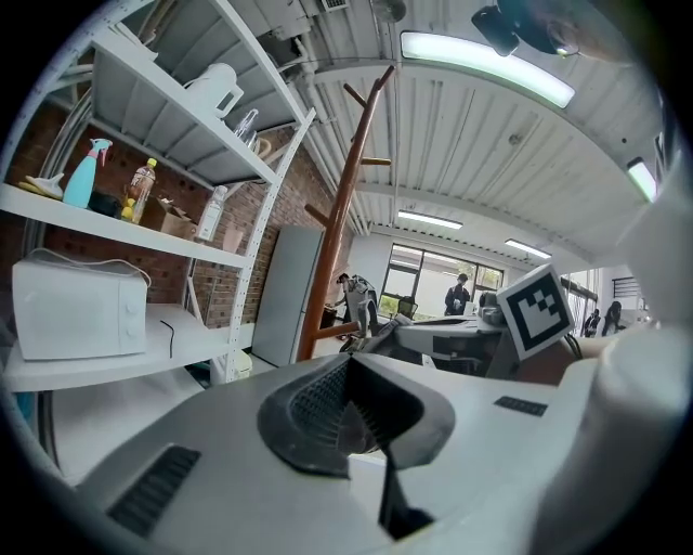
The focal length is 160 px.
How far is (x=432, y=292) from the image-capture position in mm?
3865

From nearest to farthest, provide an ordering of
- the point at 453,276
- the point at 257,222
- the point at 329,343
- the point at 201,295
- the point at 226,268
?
the point at 257,222, the point at 201,295, the point at 226,268, the point at 329,343, the point at 453,276

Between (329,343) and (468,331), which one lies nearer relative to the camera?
(468,331)

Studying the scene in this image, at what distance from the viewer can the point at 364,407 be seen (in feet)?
0.271

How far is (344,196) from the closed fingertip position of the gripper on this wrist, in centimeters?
28.3

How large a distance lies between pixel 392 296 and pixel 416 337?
4031 mm

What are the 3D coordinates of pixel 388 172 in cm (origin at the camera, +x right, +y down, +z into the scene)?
(64.9, -162.0, 230.6)

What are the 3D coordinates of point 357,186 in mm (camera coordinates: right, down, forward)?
(190, -1574, 2710)

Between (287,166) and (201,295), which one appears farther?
(201,295)

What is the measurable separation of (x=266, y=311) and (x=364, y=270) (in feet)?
9.798

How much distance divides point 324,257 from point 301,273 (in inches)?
50.52

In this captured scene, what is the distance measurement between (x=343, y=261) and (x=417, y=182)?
2.518m

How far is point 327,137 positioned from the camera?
4.747 ft

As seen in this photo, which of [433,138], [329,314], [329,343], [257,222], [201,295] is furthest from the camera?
[329,314]

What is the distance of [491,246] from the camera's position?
3.304m

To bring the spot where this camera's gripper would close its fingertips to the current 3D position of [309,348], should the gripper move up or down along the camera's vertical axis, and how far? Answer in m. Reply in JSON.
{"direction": "down", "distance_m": 0.083}

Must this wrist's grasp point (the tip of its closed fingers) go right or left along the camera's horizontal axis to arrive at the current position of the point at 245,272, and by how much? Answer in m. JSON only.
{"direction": "left", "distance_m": 0.467}

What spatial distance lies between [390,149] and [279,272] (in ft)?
6.840

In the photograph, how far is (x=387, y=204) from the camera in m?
3.157

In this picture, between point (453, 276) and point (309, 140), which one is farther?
point (453, 276)

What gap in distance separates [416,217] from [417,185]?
0.530m

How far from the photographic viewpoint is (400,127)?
135.2cm

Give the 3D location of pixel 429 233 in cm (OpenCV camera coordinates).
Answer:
(210.4, -106.3, 386.9)

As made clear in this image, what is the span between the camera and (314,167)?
2029 mm

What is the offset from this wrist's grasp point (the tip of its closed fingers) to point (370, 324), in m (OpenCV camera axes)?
(0.029, 0.024, 0.138)

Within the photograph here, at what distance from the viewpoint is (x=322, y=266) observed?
294mm

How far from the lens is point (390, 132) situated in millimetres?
1569
